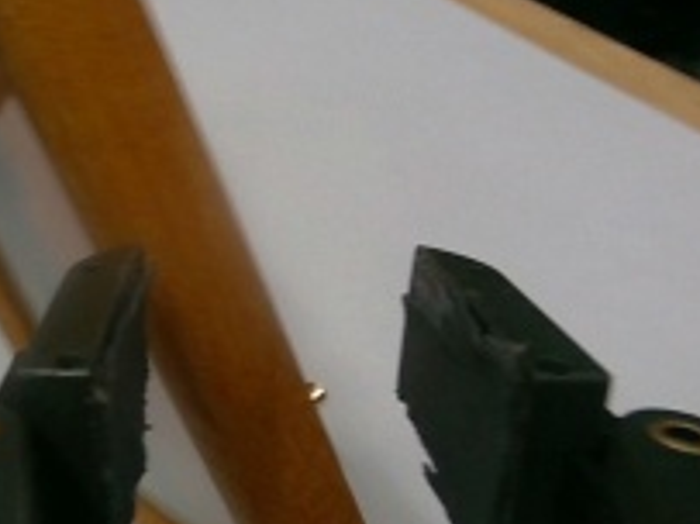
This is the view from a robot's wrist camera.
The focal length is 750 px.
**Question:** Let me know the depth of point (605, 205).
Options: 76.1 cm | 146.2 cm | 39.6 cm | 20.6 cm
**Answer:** 39.6 cm

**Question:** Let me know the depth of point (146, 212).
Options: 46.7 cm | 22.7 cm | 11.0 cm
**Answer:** 11.0 cm

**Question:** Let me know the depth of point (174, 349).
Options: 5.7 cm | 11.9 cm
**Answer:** 11.9 cm

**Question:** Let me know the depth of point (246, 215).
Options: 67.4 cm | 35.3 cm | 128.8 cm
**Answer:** 35.3 cm

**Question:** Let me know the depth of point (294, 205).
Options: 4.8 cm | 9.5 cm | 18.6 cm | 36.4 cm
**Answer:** 36.4 cm

